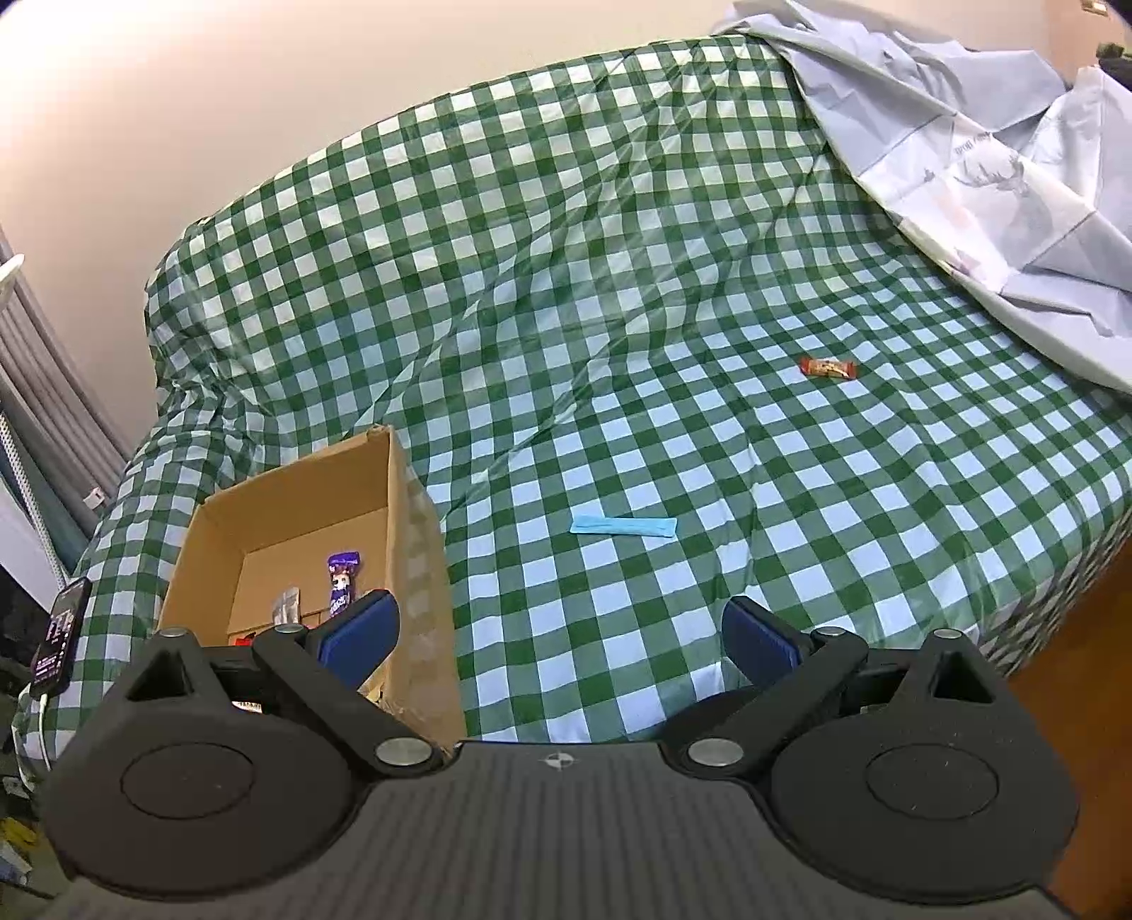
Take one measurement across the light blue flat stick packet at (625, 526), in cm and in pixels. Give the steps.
Physical span ≈ 10.8 cm
Edges: (571, 524), (676, 528)
Span in the image = √((676 − 571)² + (528 − 524)²) = 105 px
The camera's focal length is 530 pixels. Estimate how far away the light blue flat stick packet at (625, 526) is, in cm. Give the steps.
Depth = focal length × physical span ÷ span in the image = 530 × 10.8 ÷ 105 = 54.5 cm
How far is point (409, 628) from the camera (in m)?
0.38
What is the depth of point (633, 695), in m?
0.38
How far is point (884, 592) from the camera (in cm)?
37.8
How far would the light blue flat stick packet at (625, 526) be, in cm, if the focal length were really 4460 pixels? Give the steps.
Depth = focal length × physical span ÷ span in the image = 4460 × 10.8 ÷ 105 = 458.7 cm
